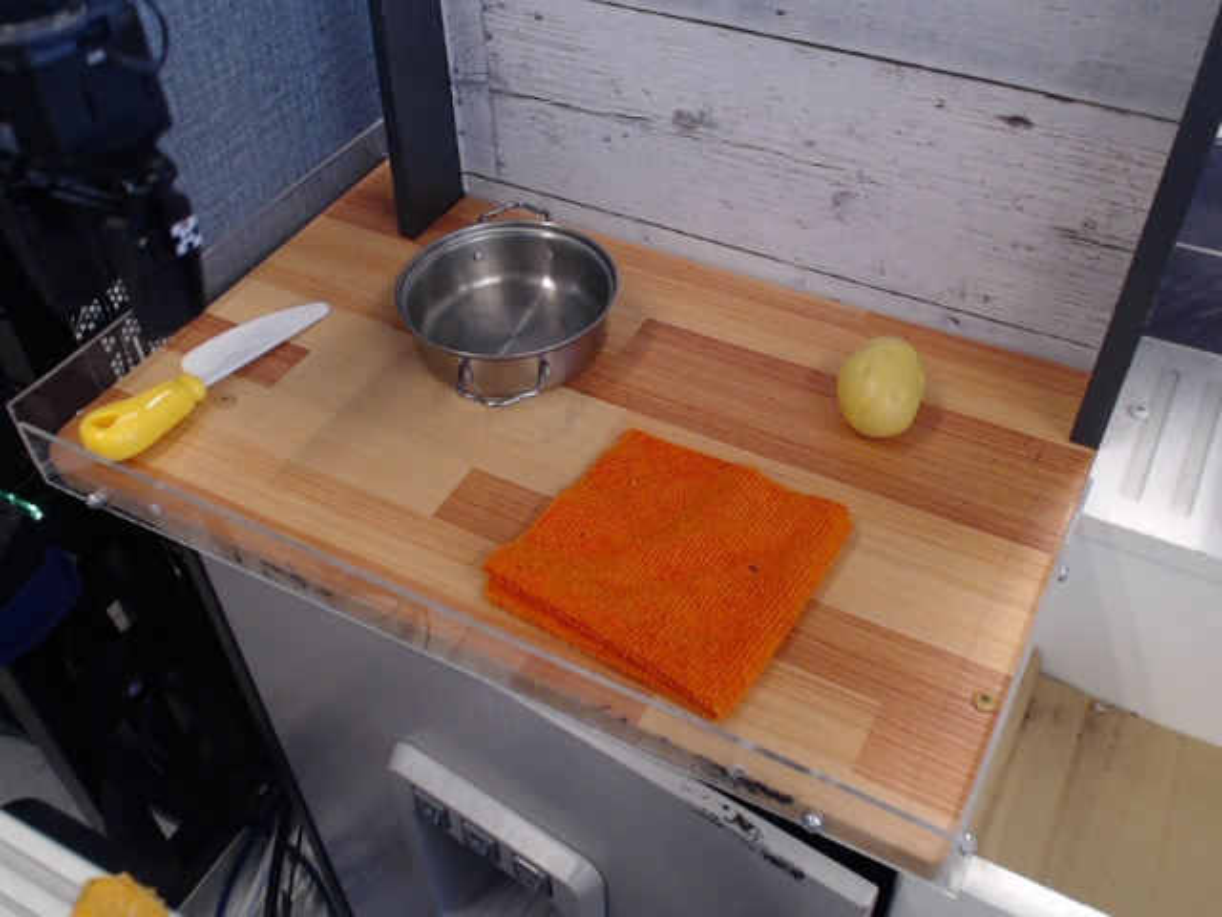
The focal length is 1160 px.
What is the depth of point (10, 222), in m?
0.428
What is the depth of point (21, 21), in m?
0.370
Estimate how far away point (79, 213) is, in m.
0.416
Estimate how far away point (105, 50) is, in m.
0.392
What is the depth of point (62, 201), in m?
0.419
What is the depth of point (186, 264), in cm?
42.3
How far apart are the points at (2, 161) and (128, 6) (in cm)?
8.1
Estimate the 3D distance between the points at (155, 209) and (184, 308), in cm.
4.5
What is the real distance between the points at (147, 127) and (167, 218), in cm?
4.5
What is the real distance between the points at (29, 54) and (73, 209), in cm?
6.1
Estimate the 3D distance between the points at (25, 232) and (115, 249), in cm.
5.8
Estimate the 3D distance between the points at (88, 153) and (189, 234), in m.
0.044
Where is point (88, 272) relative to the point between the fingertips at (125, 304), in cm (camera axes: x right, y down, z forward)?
-2.0, -1.4, 1.3
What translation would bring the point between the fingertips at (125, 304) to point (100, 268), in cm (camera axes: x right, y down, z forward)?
-1.7, -1.7, 1.7
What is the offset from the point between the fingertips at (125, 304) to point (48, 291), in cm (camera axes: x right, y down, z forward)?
-3.0, -0.5, 0.1
